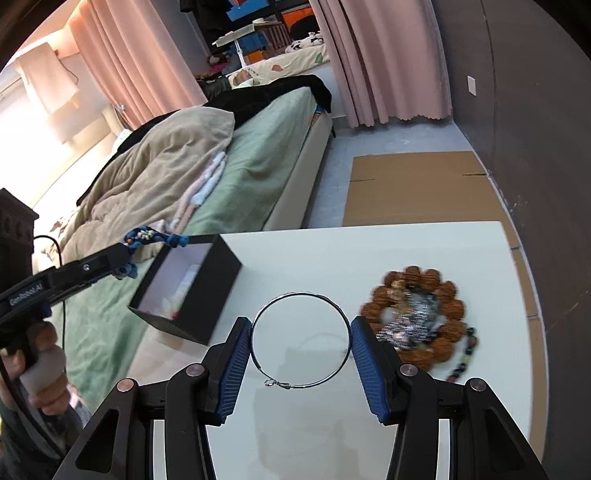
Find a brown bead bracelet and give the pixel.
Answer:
(420, 309)

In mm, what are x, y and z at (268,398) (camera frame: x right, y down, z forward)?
(-25, 138, 182)

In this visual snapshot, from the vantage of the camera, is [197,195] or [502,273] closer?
[502,273]

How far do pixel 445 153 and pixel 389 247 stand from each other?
3.802 feet

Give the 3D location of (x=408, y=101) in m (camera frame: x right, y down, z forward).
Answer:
(0.698, -0.885, 1.251)

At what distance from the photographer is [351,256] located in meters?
0.260

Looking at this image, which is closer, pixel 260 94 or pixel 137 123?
pixel 260 94

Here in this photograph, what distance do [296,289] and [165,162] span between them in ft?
1.812

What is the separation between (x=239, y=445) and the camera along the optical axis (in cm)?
15.5

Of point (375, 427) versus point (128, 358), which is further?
point (128, 358)

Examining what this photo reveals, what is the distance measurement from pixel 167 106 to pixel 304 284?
84.22 inches

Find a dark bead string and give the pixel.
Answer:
(464,361)

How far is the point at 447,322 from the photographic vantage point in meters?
0.156

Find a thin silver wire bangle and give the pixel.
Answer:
[301, 297]

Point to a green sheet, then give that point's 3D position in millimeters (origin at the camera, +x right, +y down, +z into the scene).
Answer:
[264,145], at (-90, -275, 678)

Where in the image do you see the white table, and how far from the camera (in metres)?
[416, 249], 0.233 metres

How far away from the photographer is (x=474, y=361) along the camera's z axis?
0.137 meters

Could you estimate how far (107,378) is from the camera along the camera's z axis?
0.821 ft

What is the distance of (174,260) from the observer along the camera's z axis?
0.323m

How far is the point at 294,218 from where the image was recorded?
0.811m

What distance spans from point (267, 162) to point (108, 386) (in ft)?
2.127

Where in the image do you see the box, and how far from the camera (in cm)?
[216, 289], 26.4 cm

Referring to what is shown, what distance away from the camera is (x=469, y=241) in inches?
8.28
